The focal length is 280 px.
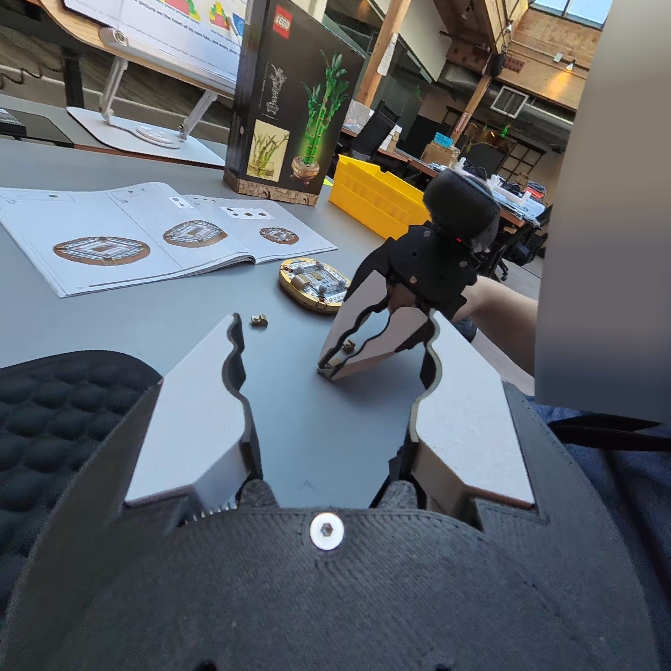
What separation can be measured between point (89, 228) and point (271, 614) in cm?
37.5

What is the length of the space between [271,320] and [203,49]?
19.27 inches

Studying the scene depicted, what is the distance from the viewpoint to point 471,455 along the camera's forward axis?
67 mm

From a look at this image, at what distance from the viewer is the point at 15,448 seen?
130 mm

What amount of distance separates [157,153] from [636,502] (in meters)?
0.720

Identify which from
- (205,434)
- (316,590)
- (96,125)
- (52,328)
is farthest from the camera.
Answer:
(96,125)

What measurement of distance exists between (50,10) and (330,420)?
55.9 cm

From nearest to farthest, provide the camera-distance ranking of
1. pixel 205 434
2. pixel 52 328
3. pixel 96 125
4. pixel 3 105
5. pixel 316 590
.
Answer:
pixel 316 590 < pixel 205 434 < pixel 52 328 < pixel 3 105 < pixel 96 125

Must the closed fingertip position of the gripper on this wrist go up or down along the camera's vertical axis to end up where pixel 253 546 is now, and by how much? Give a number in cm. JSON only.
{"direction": "down", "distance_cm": 5.1}

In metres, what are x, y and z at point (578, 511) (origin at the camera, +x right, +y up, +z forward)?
(0.049, -0.035, 0.056)

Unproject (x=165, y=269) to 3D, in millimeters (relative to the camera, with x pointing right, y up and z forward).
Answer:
(-173, 67, 287)

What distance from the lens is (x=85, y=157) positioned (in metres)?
0.389

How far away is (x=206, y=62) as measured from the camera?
457 millimetres

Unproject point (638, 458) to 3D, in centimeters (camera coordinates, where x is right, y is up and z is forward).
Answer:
(20.3, -8.3, 18.9)

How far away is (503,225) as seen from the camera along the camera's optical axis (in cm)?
163.3

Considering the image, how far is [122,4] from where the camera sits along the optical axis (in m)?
0.362

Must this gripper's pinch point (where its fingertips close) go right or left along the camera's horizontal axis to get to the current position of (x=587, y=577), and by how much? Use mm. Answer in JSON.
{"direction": "right", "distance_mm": 43}

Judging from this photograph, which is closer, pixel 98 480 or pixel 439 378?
pixel 98 480

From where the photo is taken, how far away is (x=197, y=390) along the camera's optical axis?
3.35 inches

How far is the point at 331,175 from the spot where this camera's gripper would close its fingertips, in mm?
2853

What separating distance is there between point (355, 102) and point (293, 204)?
3.223 metres

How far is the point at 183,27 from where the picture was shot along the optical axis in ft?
1.384

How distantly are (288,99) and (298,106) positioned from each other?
2.2 cm

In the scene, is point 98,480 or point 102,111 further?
point 102,111

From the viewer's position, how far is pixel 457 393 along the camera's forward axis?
0.083m

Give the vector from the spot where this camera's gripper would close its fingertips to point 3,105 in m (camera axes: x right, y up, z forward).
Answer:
(-0.475, 0.314, 0.250)

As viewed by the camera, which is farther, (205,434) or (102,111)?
(102,111)
